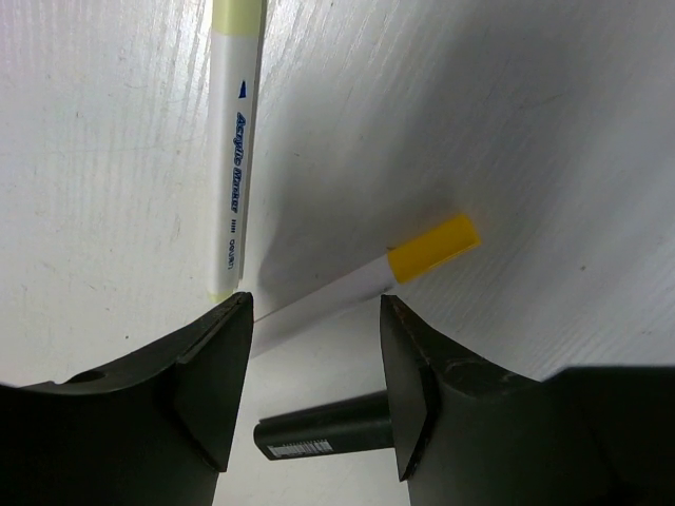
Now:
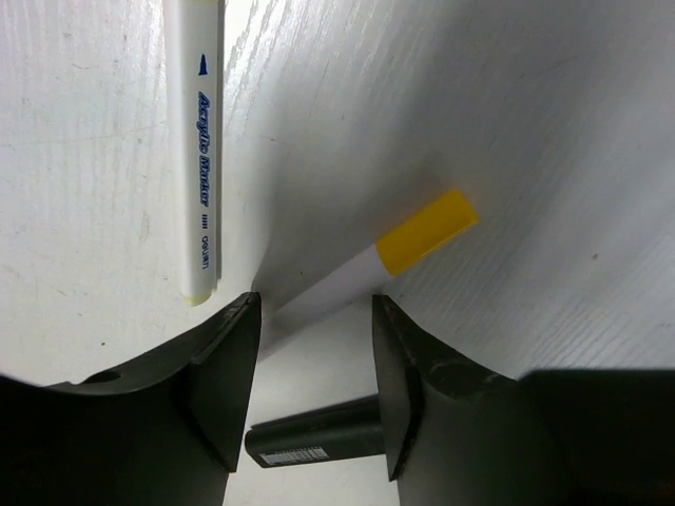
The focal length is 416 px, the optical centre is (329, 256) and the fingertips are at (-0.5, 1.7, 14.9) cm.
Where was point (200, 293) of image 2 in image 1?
[223, 291]
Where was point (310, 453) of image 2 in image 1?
[316, 446]
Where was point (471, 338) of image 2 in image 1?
[470, 341]
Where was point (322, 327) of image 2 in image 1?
[328, 326]
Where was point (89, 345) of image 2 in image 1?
[113, 338]
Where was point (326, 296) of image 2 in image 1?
[335, 297]
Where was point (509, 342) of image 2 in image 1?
[505, 344]
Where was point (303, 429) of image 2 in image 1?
[310, 423]
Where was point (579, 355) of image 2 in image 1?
[568, 359]
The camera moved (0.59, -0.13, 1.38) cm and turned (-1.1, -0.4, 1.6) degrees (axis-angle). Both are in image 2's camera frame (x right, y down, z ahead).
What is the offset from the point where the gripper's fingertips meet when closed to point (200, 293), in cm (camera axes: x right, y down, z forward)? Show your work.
Same point in image 1: (223, 291)
Lens distortion: small
With the camera's turn undone = (223, 291) rotated by (1.1, 0.4, -1.6) degrees = (227, 286)
Disparity in x = 227 - 200 = 27 px
Pixels from centre = 227 - 329 = -102 px
Depth = (focal length * move right - pixels from centre * move ahead) / disparity = (416 * 0.59 - (-102) * 1.38) / 27 = (245.44 - (-140.76)) / 27 = 386.2 / 27 = 14.3 cm
Right of the camera = (x - centre x) * depth / focal length = (200 - 329) * 14.3 / 416 = -4.4 cm
Down from the camera = (y - centre y) * depth / focal length = (293 - 256) * 14.3 / 416 = 1.3 cm
From the fingertips = (right, down, depth) - fingertips = (-4.4, 1.3, 14.3) - (-0.5, 1.7, 14.9) = (-3.9, -0.4, -0.6) cm
Between the fingers? maybe
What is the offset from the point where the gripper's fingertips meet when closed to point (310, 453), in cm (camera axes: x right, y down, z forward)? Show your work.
Same point in image 1: (316, 446)
Lens distortion: small
With the camera's turn undone = (316, 446) rotated by (1.1, 0.4, -1.6) degrees = (324, 437)
Disparity in y = 437 - 453 = -16 px
Pixels from centre = 437 - 256 = 181 px
Depth = (focal length * move down - pixels from centre * move ahead) / disparity = (416 * (-0.13) - 181 * 1.38) / (-16) = (-54.08 - 249.78) / (-16) = -303.86 / (-16) = 19.0 cm
Right of the camera = (x - centre x) * depth / focal length = (310 - 329) * 19.0 / 416 = -0.9 cm
Down from the camera = (y - centre y) * depth / focal length = (453 - 256) * 19.0 / 416 = 9.0 cm
From the fingertips = (right, down, depth) - fingertips = (-0.9, 9.0, 19.0) - (-0.5, 1.7, 14.9) = (-0.4, 7.3, 4.1) cm
Between the fingers? no
